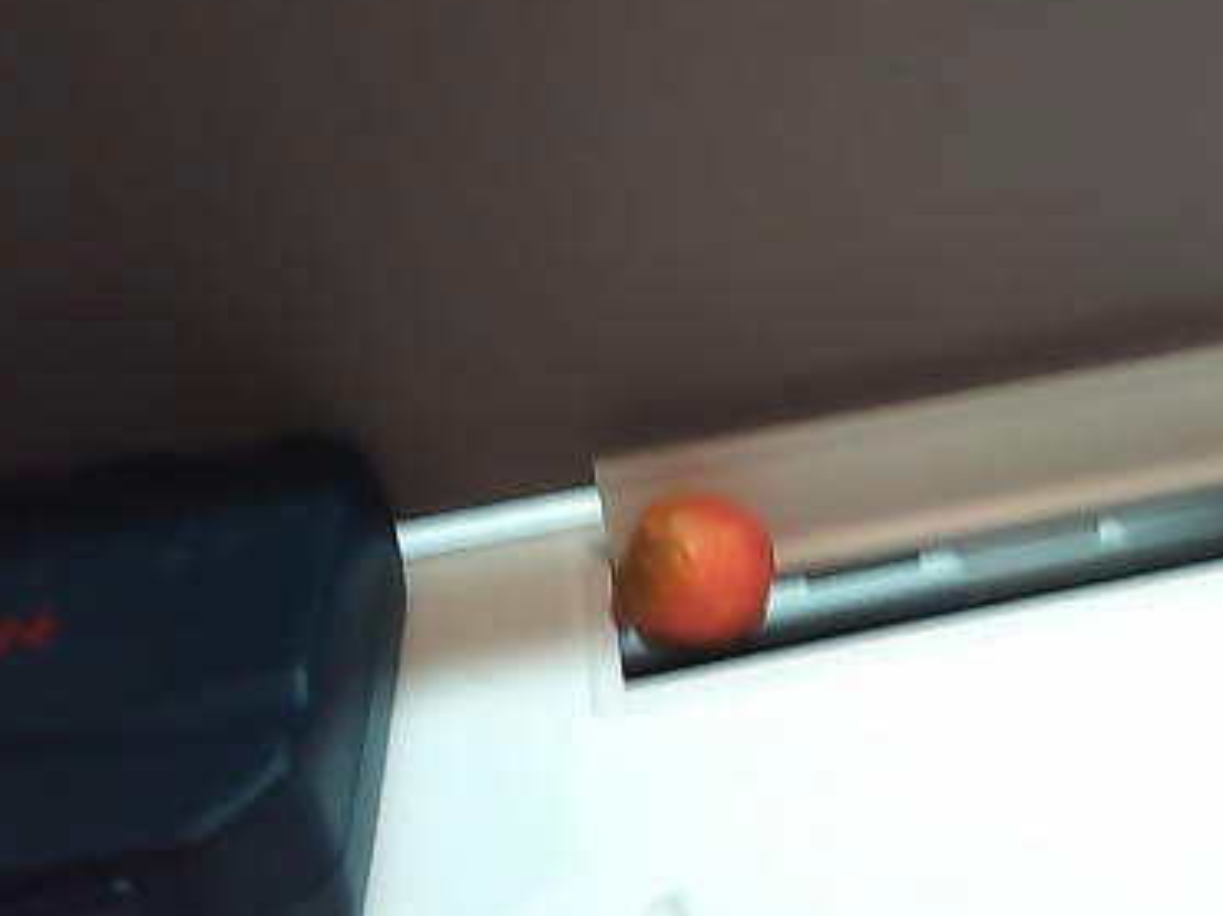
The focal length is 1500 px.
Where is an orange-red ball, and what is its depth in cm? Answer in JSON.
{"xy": [695, 567], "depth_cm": 64.4}
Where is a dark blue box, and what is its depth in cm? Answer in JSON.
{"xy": [54, 765], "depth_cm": 48.7}
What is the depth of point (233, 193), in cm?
63.2
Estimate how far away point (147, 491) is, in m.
0.649
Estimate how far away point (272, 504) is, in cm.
62.8
